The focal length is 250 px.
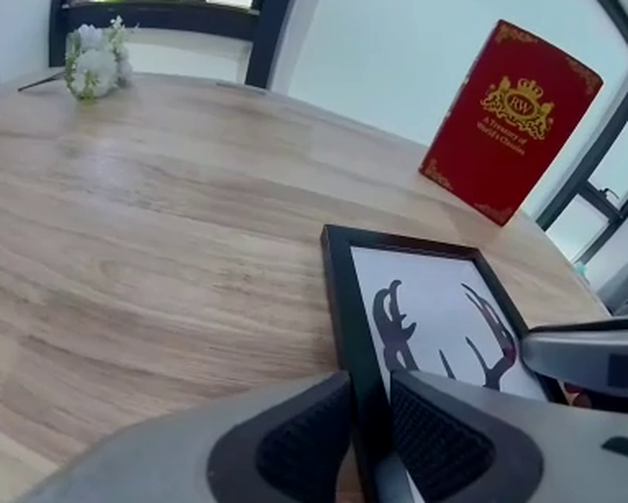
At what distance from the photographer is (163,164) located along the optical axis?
21.0cm

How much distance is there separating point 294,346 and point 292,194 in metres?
0.143

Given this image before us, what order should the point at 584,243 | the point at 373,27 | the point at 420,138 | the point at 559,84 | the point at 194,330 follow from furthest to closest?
the point at 584,243, the point at 420,138, the point at 373,27, the point at 559,84, the point at 194,330

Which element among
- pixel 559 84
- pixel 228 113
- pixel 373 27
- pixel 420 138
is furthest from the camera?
pixel 420 138

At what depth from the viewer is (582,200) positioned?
3.168 feet

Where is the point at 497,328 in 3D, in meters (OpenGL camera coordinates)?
(0.121, -0.053, -0.132)

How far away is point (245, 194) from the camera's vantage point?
0.205 m

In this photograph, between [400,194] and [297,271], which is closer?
[297,271]

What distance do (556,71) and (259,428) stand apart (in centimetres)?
45.0

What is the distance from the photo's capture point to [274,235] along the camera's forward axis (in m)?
0.177

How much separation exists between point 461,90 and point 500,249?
242 millimetres

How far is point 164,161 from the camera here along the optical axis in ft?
0.703

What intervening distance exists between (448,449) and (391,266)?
0.106m

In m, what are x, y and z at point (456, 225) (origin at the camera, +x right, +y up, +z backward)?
(0.173, 0.033, -0.268)

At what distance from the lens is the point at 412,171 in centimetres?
37.2

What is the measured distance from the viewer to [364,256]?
0.494 feet

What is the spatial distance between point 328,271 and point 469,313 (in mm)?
96

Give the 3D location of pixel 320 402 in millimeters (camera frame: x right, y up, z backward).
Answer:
(1, -55, -83)

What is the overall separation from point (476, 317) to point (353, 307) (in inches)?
3.36

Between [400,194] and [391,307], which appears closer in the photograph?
[391,307]

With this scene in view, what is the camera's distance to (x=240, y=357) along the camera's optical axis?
11.1 centimetres

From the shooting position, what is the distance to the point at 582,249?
4.094ft

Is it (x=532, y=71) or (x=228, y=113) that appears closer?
(x=532, y=71)
